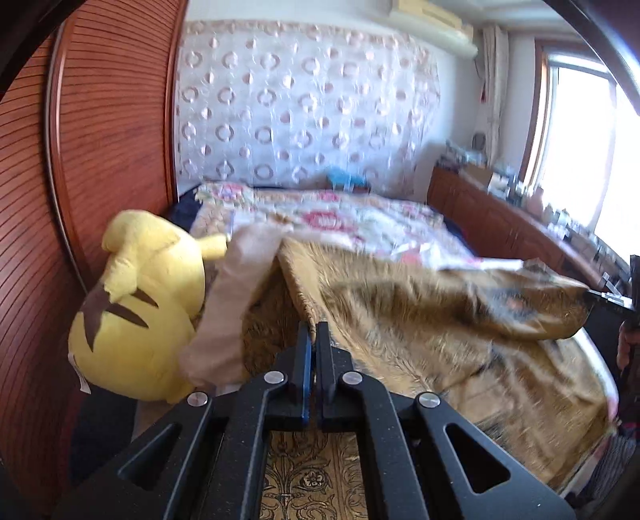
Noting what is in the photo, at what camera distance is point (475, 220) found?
1.556m

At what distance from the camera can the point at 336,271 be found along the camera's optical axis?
0.861ft

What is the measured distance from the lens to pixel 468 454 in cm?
4.5

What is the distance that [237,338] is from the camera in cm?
21.8

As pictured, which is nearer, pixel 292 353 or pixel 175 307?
pixel 292 353

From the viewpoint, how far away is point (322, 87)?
1533mm

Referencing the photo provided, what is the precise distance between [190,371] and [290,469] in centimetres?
12.6

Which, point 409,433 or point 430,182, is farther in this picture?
point 430,182

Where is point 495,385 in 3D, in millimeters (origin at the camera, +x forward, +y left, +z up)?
(198, -204, -130)

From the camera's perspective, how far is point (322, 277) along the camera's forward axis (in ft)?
0.817

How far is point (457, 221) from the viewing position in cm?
175.8

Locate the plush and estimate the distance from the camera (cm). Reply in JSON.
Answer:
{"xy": [140, 304], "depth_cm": 33.5}

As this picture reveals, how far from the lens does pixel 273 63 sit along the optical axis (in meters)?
1.366

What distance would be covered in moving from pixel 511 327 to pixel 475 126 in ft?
8.198

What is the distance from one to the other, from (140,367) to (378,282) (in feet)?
1.163

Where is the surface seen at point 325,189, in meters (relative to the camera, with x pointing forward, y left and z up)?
(2.041, -0.097, 0.683)

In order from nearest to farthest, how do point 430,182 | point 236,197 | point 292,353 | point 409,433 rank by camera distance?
point 409,433, point 292,353, point 236,197, point 430,182

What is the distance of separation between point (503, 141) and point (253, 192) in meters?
2.102
